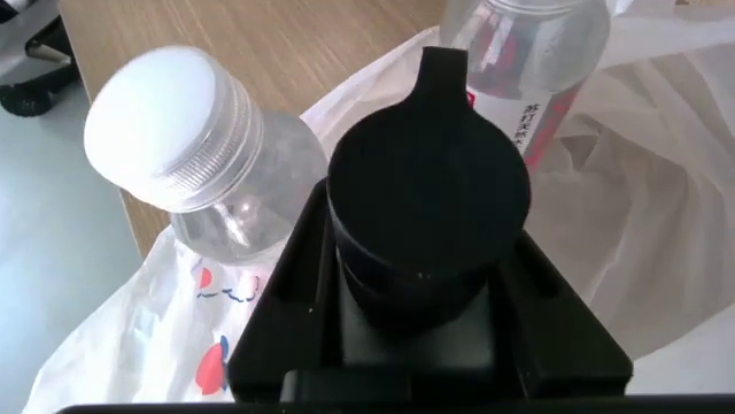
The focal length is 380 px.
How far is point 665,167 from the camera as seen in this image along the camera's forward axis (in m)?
0.24

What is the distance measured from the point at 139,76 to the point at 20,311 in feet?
4.37

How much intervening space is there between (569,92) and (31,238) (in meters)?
1.43

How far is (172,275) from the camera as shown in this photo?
0.725ft

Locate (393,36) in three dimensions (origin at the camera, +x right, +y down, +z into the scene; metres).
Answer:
(0.020, -0.132, 0.295)

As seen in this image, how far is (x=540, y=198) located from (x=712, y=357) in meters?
0.13

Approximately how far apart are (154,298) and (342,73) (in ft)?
0.67

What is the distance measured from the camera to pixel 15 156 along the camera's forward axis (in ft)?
3.89

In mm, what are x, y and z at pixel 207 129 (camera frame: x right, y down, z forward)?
(-41, -19, 96)

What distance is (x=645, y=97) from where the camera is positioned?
0.23 m

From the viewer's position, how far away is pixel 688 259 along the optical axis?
224mm

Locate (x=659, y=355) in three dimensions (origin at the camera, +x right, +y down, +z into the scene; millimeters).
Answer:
(169, 88, 216)

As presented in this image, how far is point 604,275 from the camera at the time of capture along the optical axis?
0.23 m

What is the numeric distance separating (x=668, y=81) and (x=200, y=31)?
0.36m

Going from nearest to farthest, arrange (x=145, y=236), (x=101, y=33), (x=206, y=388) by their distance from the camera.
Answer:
(x=206, y=388)
(x=145, y=236)
(x=101, y=33)

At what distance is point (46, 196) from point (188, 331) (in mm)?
1271

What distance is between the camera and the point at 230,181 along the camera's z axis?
10.9cm

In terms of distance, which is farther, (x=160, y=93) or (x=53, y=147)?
(x=53, y=147)

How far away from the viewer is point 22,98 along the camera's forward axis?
1.21 meters

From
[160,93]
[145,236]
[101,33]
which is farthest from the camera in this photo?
[101,33]

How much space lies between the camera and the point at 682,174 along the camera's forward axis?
0.774 ft

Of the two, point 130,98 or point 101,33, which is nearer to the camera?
point 130,98

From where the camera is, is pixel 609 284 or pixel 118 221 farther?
pixel 118 221
